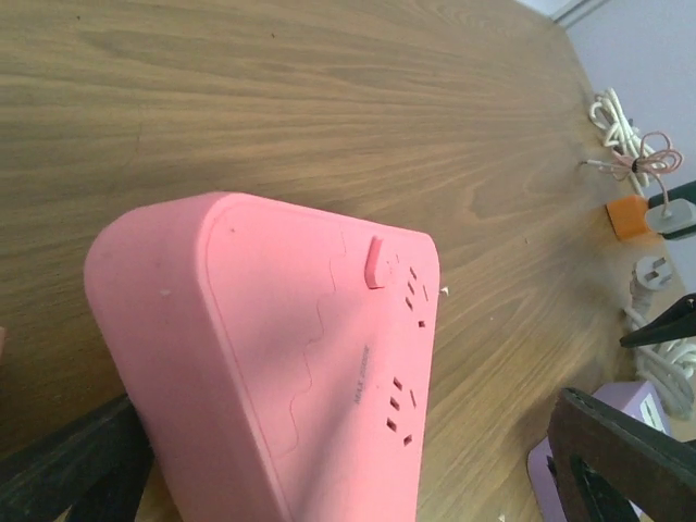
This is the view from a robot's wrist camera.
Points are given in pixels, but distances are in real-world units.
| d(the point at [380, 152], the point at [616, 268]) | 0.359 meters |
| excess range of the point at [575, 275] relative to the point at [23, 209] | 0.257 meters |
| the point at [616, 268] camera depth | 0.457 meters |
